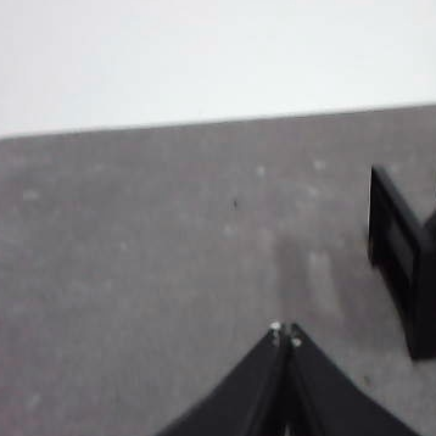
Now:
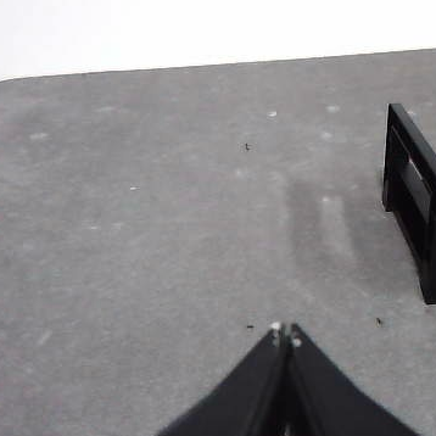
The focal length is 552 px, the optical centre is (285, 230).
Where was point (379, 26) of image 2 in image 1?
[362, 85]
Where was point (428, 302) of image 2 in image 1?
[414, 359]
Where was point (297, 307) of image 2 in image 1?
hidden
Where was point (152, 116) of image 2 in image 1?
[143, 174]
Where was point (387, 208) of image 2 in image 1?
[373, 265]
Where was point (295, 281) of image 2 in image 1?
hidden
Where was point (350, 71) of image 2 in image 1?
[335, 128]
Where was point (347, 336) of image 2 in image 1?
hidden
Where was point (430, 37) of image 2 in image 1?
[411, 95]
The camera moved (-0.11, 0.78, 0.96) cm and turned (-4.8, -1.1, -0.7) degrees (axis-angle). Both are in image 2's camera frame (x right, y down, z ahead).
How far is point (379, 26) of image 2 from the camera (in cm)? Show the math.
In image 1: (362, 85)
Lens distortion: small
Without the rotation = (362, 85) rotated by (4.8, 1.1, 0.7) degrees = (377, 35)
Parallax in y = 35 - 26 = 9 px, too small to triangulate
Estimated depth ≈ 73.7 cm
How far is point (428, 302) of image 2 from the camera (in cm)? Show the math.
In image 1: (414, 359)
Lens distortion: small
Without the rotation = (414, 359) rotated by (4.8, 1.1, 0.7) degrees = (422, 313)
Parallax in y = 313 - 302 = 11 px
Pixels from centre = 313 - 230 = 83 px
Depth = (focal length * move down - pixels from centre * move ahead) / parallax = (552 * 0.78 - 83 * 0.96) / 11 = (430.56 - 79.68) / 11 = 350.88 / 11 = 31.9 cm
